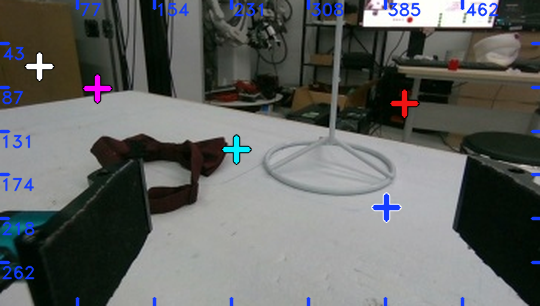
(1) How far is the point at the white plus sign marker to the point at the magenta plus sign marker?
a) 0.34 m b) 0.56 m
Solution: b) 0.56 m
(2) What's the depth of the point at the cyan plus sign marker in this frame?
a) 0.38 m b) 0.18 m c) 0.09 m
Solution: a) 0.38 m
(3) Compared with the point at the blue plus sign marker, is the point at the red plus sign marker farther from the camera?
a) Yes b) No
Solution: a) Yes
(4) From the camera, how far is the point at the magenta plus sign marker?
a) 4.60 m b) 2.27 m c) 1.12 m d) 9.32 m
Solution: b) 2.27 m
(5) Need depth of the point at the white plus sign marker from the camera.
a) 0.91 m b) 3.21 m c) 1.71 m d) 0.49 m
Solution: c) 1.71 m
